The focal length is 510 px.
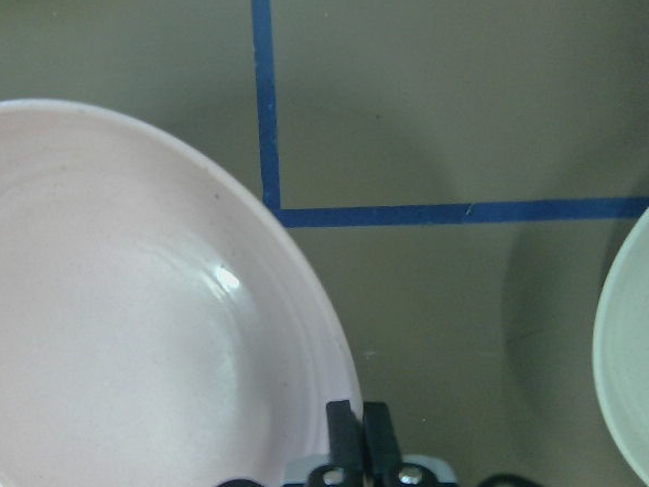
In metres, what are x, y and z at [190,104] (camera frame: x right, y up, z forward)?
(-0.071, 0.073, 0.269)

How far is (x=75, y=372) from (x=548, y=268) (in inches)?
8.36

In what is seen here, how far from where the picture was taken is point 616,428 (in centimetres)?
22.9

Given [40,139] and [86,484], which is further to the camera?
[86,484]

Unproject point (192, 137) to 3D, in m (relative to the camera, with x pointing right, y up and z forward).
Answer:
(-0.070, 0.057, 0.272)

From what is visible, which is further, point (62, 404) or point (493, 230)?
point (493, 230)

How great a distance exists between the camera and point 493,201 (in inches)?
9.87

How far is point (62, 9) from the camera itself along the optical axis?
0.895 ft

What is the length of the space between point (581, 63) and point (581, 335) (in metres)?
0.129

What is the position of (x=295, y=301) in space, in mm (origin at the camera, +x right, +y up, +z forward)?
(-8, -17, 151)

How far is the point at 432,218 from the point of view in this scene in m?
0.257

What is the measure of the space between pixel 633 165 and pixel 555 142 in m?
0.036

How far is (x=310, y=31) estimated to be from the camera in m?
0.253

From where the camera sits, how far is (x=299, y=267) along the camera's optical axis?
15.0 cm

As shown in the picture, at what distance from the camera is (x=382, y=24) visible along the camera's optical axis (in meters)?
0.246

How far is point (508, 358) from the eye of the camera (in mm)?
262

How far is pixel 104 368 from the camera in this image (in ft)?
0.562

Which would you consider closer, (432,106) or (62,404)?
(62,404)

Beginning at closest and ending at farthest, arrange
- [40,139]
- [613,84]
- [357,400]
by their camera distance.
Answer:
[40,139]
[357,400]
[613,84]

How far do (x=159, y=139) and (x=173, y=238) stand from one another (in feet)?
0.105

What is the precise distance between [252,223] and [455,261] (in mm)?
139

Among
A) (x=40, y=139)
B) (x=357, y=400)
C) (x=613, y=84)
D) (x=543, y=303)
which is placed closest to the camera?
(x=40, y=139)

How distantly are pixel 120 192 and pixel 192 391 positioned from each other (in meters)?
0.069
